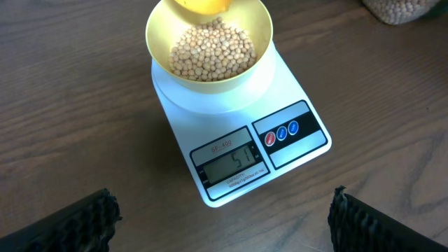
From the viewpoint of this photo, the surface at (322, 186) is 0.243 meters away.
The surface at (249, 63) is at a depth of 0.239 meters.
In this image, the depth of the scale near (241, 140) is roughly 0.239 meters.
